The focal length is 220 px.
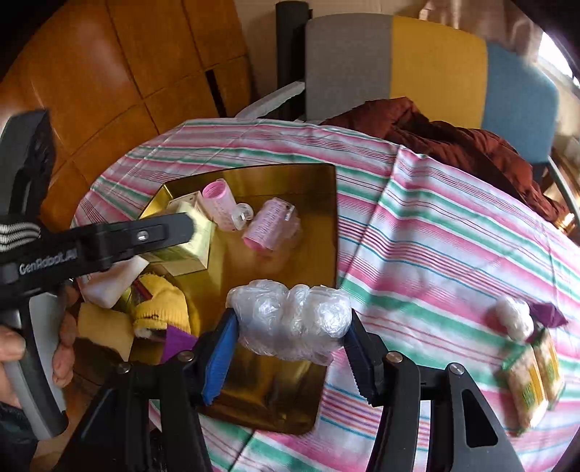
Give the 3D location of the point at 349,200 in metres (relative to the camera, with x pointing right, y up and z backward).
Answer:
(0.081, 0.072, -0.284)

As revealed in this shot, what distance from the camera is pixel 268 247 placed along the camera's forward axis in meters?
0.237

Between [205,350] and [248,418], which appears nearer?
[205,350]

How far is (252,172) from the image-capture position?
283 mm

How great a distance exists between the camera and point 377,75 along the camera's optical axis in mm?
597

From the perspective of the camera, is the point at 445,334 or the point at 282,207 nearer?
the point at 445,334

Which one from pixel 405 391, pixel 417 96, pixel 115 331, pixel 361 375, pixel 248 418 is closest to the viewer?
pixel 405 391

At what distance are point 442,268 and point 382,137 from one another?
14.57 inches

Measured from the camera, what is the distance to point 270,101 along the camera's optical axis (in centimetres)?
66.1

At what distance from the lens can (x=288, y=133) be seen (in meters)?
0.427

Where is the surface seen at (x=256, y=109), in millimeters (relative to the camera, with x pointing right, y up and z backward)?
(-109, 479, -622)

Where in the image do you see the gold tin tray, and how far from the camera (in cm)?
(323, 225), 26.5 cm

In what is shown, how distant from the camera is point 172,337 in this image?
17.1 centimetres

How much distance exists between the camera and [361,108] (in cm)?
45.6

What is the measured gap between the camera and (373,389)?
6.1 centimetres

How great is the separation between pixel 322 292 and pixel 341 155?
31.0cm

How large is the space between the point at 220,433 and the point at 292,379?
0.088 metres

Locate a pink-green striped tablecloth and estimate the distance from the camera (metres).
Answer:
[453, 232], 0.233 metres

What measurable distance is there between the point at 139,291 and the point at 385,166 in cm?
37.9
